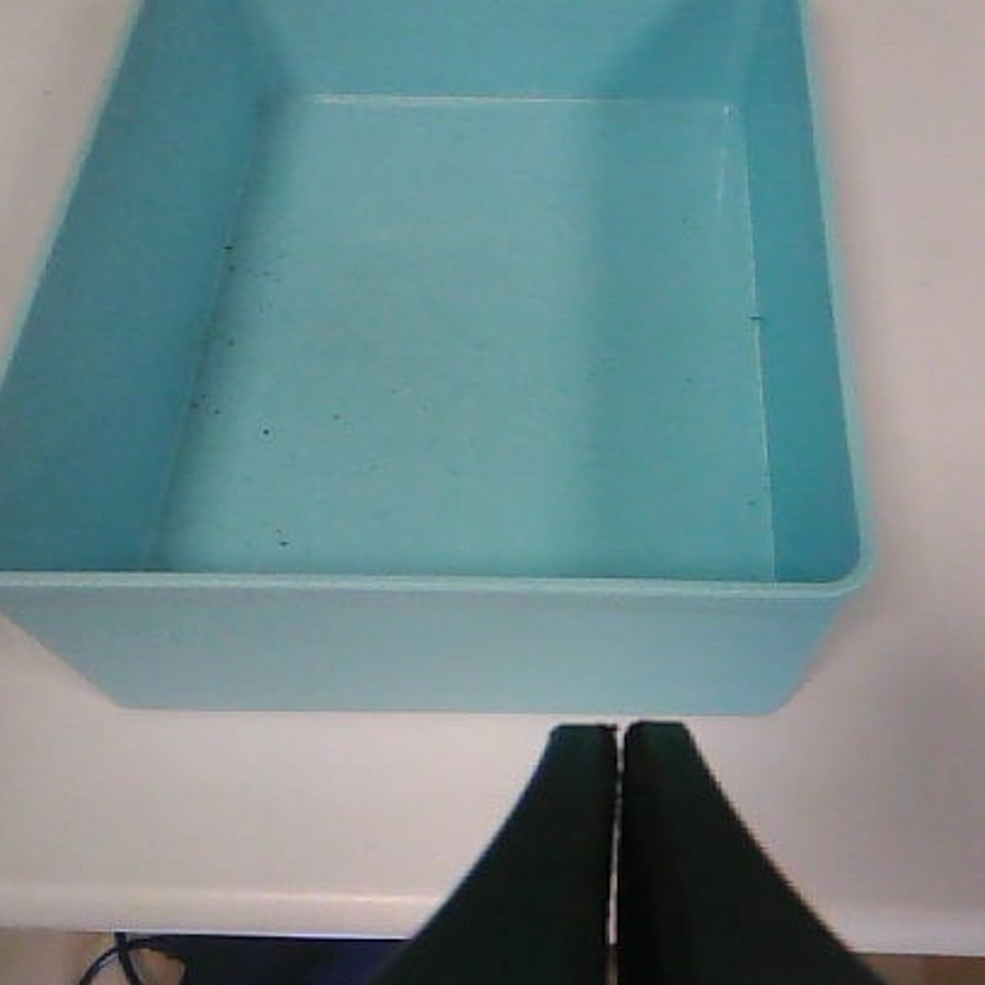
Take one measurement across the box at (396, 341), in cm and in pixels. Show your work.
True size ~ 23.3 cm
Endpoints: (15, 341), (838, 341)
Size in the image = 838 - 15 = 823 px
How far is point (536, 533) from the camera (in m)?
0.413
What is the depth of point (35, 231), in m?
0.502
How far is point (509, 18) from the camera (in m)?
0.500
